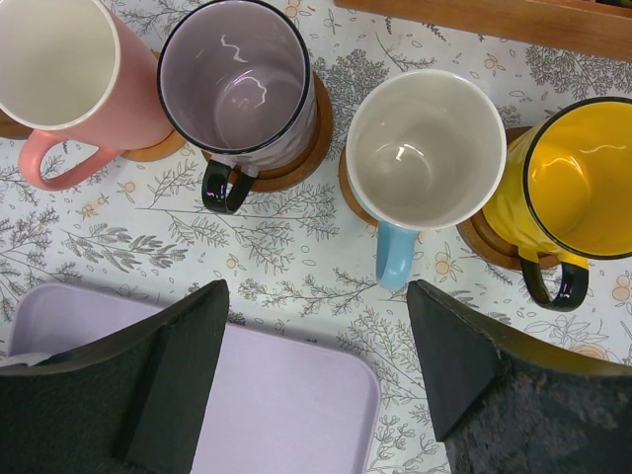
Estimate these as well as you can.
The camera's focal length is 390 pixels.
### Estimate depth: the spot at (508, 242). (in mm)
287mm

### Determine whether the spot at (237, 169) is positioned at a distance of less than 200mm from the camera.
nope

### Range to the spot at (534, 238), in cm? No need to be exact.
23cm

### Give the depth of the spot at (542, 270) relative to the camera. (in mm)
295mm

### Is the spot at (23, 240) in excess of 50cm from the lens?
nope

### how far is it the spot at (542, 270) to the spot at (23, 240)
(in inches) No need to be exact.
17in

